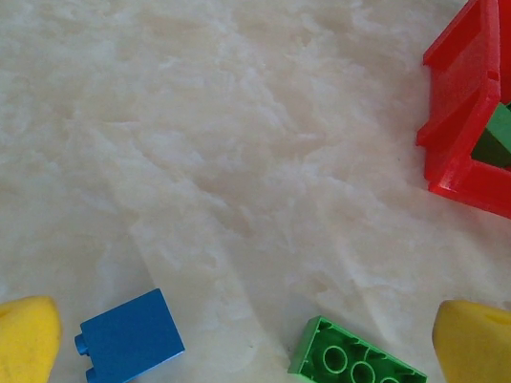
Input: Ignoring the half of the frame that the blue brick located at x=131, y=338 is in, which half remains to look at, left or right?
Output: Right
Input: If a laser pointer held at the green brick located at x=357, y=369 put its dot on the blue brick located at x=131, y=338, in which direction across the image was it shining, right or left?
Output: Left
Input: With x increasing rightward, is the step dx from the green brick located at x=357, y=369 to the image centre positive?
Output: No
